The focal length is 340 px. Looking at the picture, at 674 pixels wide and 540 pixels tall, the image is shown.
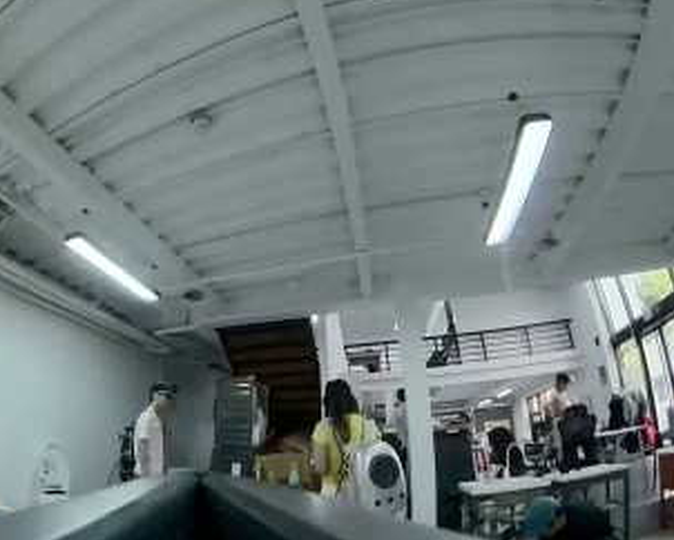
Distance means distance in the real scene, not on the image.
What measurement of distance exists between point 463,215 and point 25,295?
14.152 feet

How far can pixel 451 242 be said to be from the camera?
3233 millimetres

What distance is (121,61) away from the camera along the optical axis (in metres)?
1.387

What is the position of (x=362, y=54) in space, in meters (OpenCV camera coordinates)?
(0.198, -1.118, 1.727)

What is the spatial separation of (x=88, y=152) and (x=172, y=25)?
106.0 centimetres

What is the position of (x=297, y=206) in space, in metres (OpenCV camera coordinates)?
(-0.294, -0.509, 2.727)

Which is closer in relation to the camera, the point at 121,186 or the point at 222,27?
the point at 222,27

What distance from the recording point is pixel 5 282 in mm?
2181

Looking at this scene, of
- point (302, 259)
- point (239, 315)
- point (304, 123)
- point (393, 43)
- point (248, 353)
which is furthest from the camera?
point (248, 353)

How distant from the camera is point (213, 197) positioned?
2.443 metres

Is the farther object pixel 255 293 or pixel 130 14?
pixel 255 293

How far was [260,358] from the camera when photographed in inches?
185.33

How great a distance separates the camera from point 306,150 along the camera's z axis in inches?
88.36

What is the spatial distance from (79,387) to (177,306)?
64.82 inches

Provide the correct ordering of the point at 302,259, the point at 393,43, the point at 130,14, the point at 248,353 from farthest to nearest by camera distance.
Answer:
the point at 248,353, the point at 302,259, the point at 393,43, the point at 130,14

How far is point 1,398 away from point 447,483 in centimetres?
457.2

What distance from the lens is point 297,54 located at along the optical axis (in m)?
1.656

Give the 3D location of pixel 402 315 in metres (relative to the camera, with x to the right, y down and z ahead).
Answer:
(0.720, 0.483, 3.833)

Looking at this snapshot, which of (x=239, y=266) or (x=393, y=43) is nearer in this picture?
(x=393, y=43)

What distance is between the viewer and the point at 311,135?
2138mm

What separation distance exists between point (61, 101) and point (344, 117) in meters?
1.626

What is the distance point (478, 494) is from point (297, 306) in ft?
8.567

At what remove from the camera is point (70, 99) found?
1437mm
